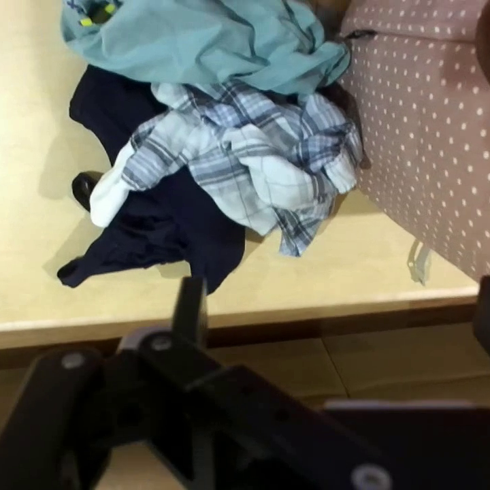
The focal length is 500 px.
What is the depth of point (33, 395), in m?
0.10
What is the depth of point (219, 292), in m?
0.74
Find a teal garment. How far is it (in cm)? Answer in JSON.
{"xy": [197, 43], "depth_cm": 51.1}
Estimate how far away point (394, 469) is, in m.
0.07
